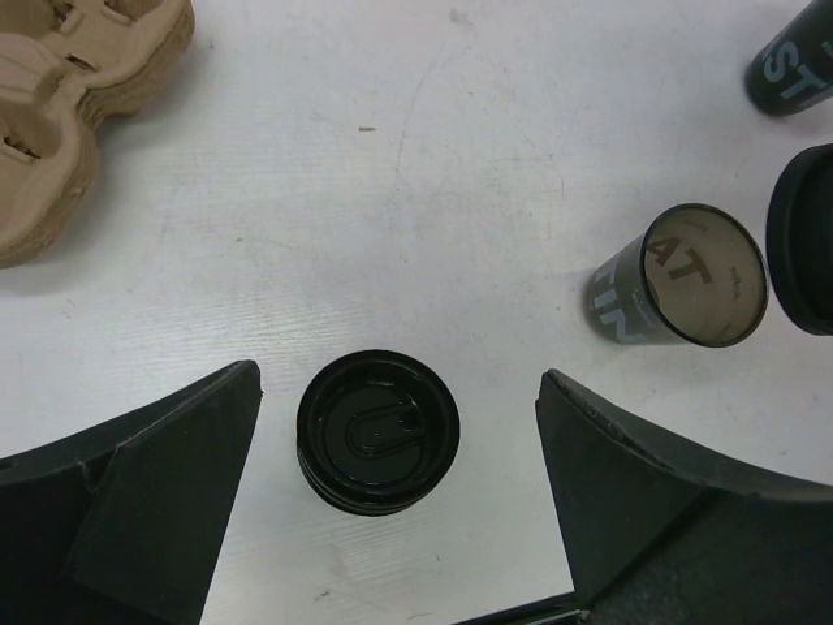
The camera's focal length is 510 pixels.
> Someone meant to say 'the left one' of the black lid located at [378, 413] and the brown cup carrier located at [50, 104], as the camera sees them, but said 'the right one' by mistake. Which did they intend, the black lid located at [378, 413] or the brown cup carrier located at [50, 104]?
1: the brown cup carrier
2: the black lid
1
> Suppose the brown cup carrier located at [50, 104] gets packed so it sits right over the black lid located at [378, 413]. In the photo, does the brown cup carrier located at [50, 104] move left or right?
1: left
2: right
2
> Reading the photo as a north-up map, which of the black lid located at [378, 413] or the brown cup carrier located at [50, 104] would you reach first when walking in from its southern edge?
1: the brown cup carrier
2: the black lid
2
